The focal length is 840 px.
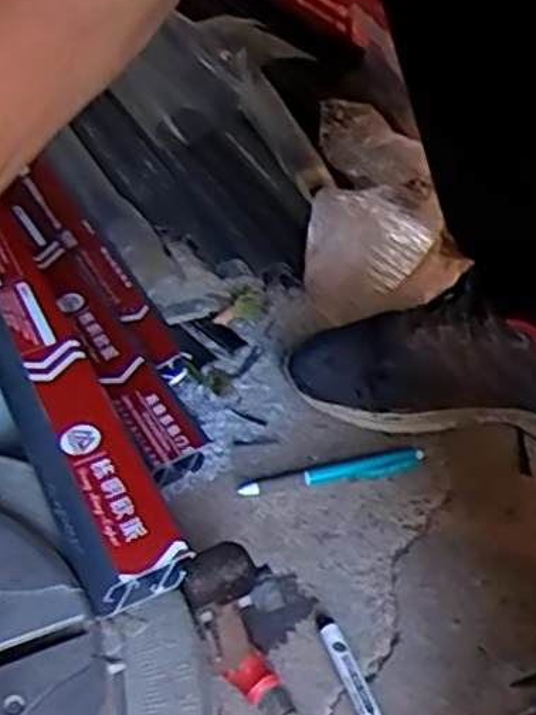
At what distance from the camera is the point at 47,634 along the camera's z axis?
15.23 inches

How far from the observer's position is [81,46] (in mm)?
344

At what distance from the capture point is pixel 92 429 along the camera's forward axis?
1.522 feet

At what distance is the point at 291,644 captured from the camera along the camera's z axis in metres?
0.496

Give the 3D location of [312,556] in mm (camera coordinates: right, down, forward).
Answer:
(29, 131, 546)

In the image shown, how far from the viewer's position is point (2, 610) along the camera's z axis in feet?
1.295

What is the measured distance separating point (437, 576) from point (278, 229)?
0.372m

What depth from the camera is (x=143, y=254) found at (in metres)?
0.738

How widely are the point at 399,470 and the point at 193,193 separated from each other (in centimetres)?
41.3

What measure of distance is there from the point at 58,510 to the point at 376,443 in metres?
0.257

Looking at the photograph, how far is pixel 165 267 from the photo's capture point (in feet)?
2.419

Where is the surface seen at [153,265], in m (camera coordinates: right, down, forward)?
(-0.099, -0.079, 0.733)

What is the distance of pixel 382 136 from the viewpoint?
800 mm

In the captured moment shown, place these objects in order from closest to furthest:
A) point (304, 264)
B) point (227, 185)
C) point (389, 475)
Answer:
point (389, 475) < point (304, 264) < point (227, 185)

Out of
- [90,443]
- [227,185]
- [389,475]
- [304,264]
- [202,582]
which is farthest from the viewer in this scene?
[227,185]

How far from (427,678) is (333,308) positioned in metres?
0.325

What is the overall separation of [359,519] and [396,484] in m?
0.040

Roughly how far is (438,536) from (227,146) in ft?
1.551

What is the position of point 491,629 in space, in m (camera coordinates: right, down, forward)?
(0.134, 0.163, 0.502)

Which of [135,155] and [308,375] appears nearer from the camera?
[308,375]

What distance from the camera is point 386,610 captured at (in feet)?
1.689

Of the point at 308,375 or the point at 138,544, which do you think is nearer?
the point at 138,544

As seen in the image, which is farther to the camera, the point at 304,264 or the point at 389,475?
the point at 304,264
